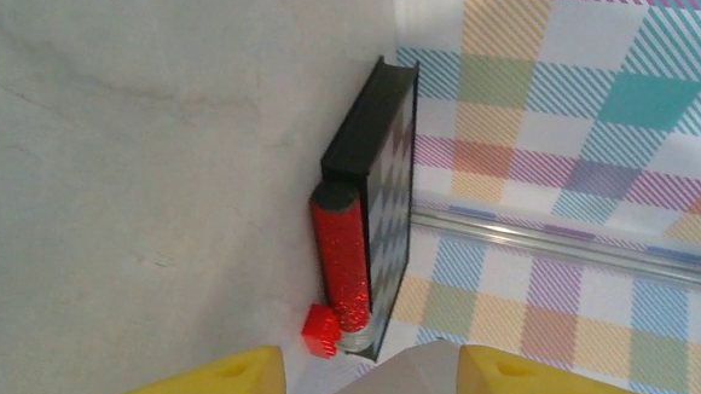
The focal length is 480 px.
Prompt: Would the red glittery cylinder come within reach after the fingertips travel 10 cm straight toward it? Reply YES or NO.
Response: NO

Prompt: Is the gripper to the right of the small red cube seen at (320, 329)? Reply YES or NO.
Response: YES

Prompt: Work out the camera-relative left/right, up/down and forward/back move that takes the small red cube seen at (320, 329) to the spot where the black-edged checkerboard seen at (370, 129) is. (in centimeters) Round it. Positive means left and down and forward.
Response: -5, -18, -1

